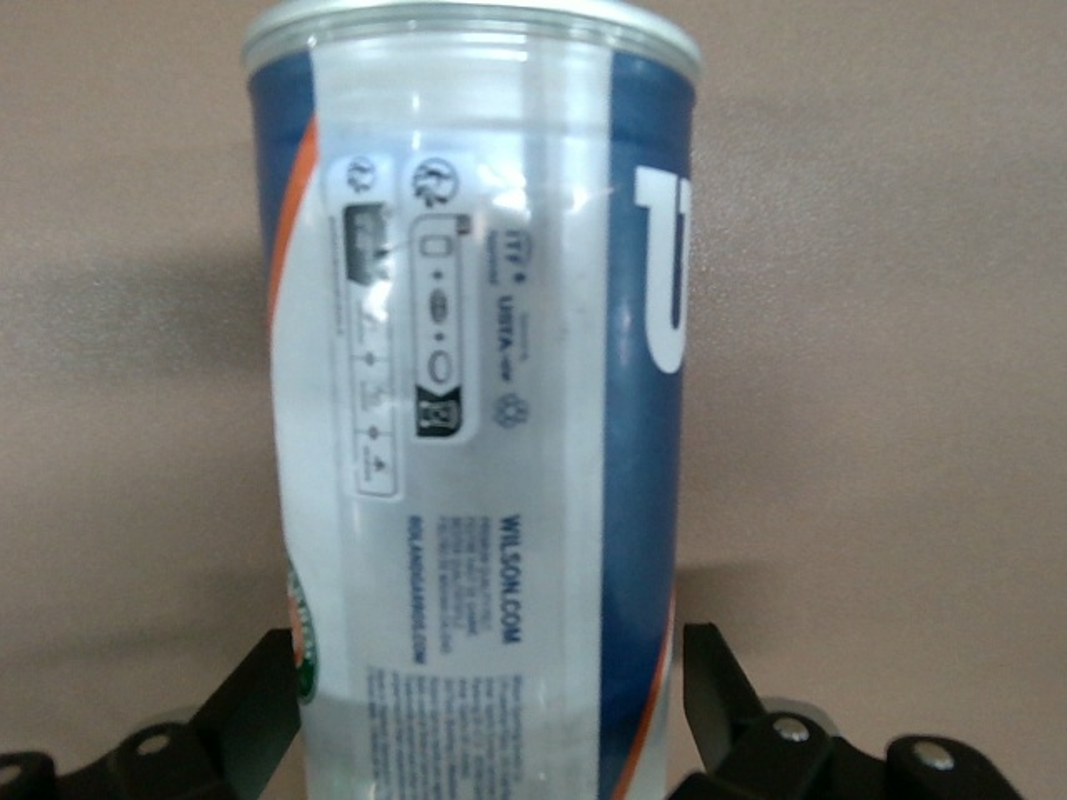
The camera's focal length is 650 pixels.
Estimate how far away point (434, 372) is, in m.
0.090
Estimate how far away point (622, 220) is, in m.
0.091
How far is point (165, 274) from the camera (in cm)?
15.5
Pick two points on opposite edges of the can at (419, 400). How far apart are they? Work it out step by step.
Actual size ≈ 6.5 cm
Edges: (274, 400), (679, 400)
Size in pixels = 679 - 274 = 405 px
